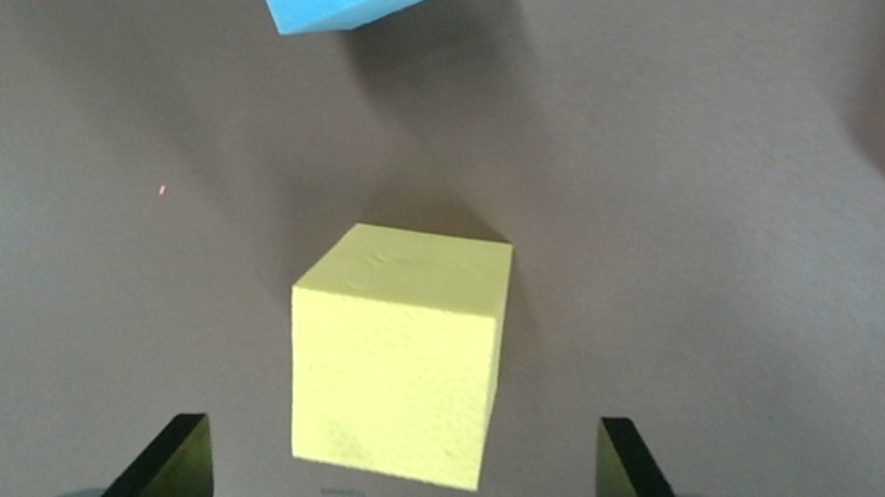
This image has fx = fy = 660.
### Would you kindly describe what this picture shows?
A pale yellow block sits on a grey surface between two dark gripper fingers, with part of a blue block visible at the top edge.

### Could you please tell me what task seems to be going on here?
Possibly picking up a block

### To line the hand up with the yellow block at x=398, y=352, how far left or right, and how far up or down? Roughly is fine.
left: 0 centimeters; up: 2 centimeters

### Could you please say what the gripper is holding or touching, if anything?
The gripper doesn't appear to be holding or touching anything.

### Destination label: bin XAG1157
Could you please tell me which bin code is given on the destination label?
XAG1157

